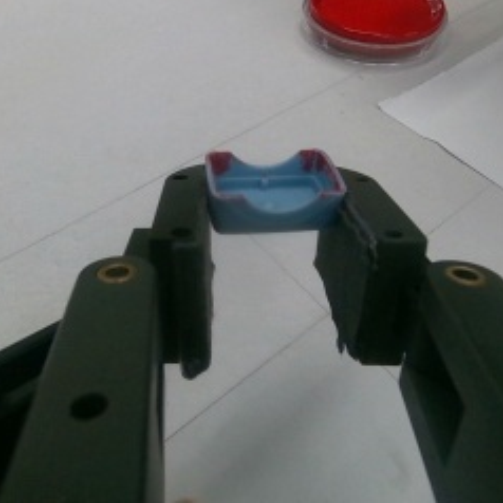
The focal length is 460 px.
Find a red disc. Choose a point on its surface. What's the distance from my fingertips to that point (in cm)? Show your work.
Where the fingertips would meet: at (255, 229), depth ≈ 10.8 cm
Red disc: at (373, 20), depth ≈ 24.8 cm
Forward = object depth - fingertip depth = 24.8 - 10.8 = 14.0 cm
Right of the fingertips ≈ 7.0 cm
Down from the fingertips ≈ -12.0 cm
Distance = sqrt(forward^2 + right^2 + down^2) = sqrt(14.0^2 + 7.0^2 + (-12.0)^2) = 19.7 cm
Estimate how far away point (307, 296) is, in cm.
16.4
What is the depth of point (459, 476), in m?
0.065
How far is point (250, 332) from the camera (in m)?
0.156
